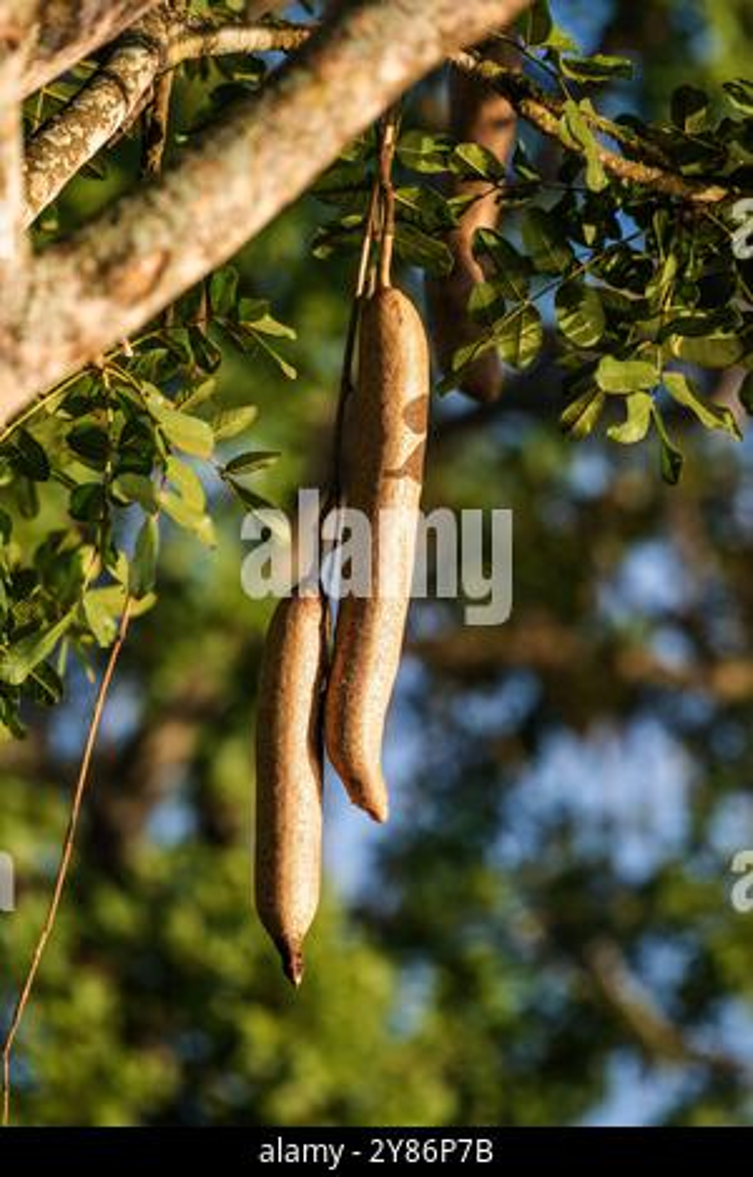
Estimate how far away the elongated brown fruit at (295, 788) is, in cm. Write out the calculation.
Endpoints: (295, 594), (286, 975)
Physical size: about 30.9 cm
Apparent size = sqrt((295 - 286)^2 + (975 - 594)^2) = 381 px
Focal length: about 3930 px
Distance = focal length * physical size / apparent size = 3930 * 30.9 / 381 = 318.7 cm
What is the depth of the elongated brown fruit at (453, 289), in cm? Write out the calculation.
Endpoints: (477, 76), (462, 390)
Physical size: about 29.0 cm
Apparent size = sqrt((477 - 462)^2 + (390 - 76)^2) = 314 px
Distance = focal length * physical size / apparent size = 3930 * 29.0 / 314 = 363.0 cm
